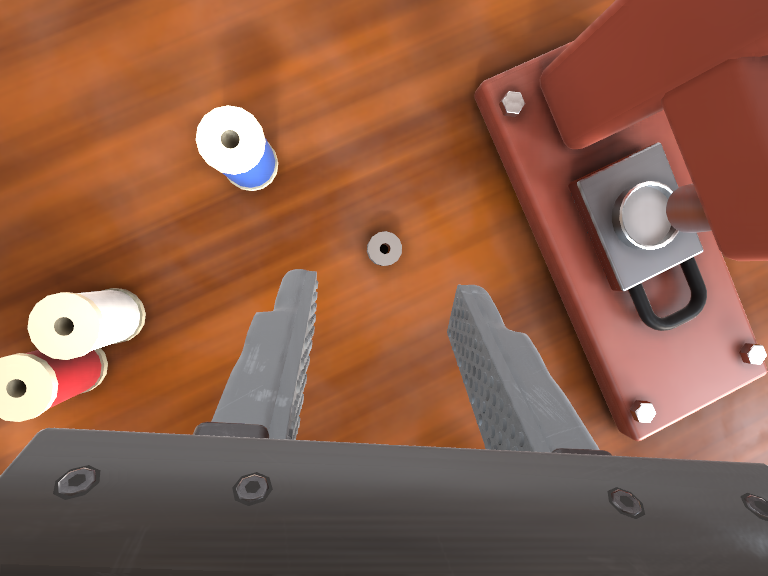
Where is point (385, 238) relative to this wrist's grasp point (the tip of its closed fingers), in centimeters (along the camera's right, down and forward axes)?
(0.1, -3.4, 10.7)

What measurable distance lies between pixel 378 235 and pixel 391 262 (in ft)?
0.06

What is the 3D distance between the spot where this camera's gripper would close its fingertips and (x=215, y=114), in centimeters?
13.3

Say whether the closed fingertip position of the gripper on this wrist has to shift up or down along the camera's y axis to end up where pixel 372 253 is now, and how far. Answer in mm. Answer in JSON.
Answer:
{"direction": "up", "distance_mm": 25}

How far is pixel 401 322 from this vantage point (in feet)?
0.90

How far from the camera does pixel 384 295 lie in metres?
0.27

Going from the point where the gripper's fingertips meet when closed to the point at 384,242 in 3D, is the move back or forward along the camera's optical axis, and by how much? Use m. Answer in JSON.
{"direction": "forward", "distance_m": 0.107}

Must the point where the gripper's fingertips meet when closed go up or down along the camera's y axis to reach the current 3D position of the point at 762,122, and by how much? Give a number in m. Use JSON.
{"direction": "up", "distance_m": 0.060}

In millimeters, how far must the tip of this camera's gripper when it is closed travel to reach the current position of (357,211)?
129

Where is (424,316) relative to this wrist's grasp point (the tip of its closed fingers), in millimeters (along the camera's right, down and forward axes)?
(25, 13, 124)

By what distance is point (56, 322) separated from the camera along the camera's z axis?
20.9 cm

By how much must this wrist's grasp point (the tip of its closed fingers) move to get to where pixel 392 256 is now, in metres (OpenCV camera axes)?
(0.005, -0.024, 0.108)

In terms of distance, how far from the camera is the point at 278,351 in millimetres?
102

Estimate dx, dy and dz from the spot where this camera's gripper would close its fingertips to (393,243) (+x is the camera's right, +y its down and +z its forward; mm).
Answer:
(5, -31, 108)

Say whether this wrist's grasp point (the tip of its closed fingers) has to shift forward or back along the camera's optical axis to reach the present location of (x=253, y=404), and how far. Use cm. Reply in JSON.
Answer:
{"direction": "back", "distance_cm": 6.7}

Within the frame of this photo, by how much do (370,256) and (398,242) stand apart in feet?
0.06

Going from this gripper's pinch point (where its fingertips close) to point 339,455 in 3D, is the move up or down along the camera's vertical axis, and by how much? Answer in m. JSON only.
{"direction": "down", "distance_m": 0.018}

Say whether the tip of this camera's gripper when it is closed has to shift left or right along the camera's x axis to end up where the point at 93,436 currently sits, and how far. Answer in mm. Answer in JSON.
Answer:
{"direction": "left", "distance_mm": 40}

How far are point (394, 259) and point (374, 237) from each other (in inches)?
0.69

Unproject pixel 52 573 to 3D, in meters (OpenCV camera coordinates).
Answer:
(-0.033, 0.029, 0.045)
